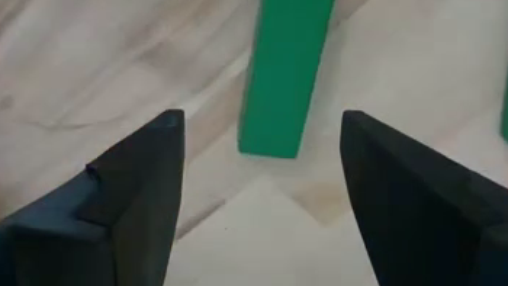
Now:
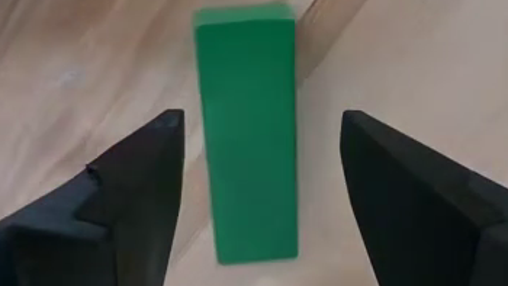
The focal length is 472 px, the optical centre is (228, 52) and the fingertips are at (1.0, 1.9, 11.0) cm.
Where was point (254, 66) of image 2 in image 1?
[307, 9]
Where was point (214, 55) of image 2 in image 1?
out of view
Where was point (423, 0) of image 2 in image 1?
out of view
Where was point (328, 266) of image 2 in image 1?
[312, 179]
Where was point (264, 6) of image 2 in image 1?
out of view
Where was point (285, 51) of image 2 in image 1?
[325, 6]
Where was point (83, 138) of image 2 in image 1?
[159, 43]
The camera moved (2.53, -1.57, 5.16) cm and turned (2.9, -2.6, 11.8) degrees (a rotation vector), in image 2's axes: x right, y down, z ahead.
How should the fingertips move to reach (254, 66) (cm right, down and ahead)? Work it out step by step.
Same point in image 1: (307, 9)
Lens distortion: small
Without the rotation = (307, 9) rotated by (-2.9, 2.6, -11.8) degrees = (321, 15)
Shift in x = 321 - 254 = 67 px
Pixels from centre = 321 - 228 = 93 px
Depth = (focal length * move right - pixels from centre * move ahead) / shift = (472 * 2.53 - 93 * 5.16) / 67 = (1194.16 - 479.88) / 67 = 714.28 / 67 = 10.7 cm
Right of the camera = (x - centre x) * depth / focal length = (254 - 228) * 10.7 / 472 = 0.6 cm
Down from the camera = (y - centre y) * depth / focal length = (66 - 52) * 10.7 / 472 = 0.3 cm
From the fingertips = (right, down, depth) - fingertips = (0.6, 0.3, 10.7) - (1.0, 1.9, 11.0) = (-0.4, -1.6, -0.3) cm
Between the fingers? maybe
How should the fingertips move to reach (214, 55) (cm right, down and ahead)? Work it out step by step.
Same point in image 1: out of view, so can't triangulate
Depth by eye ~ 11.5 cm
Right of the camera = (x - centre x) * depth / focal length = (214 - 228) * 11.5 / 472 = -0.3 cm
Down from the camera = (y - centre y) * depth / focal length = (55 - 52) * 11.5 / 472 = 0.1 cm
From the fingertips = (right, down, depth) - fingertips = (-0.3, 0.1, 11.5) - (1.0, 1.9, 11.0) = (-1.3, -1.8, 0.5) cm
Between the fingers? maybe
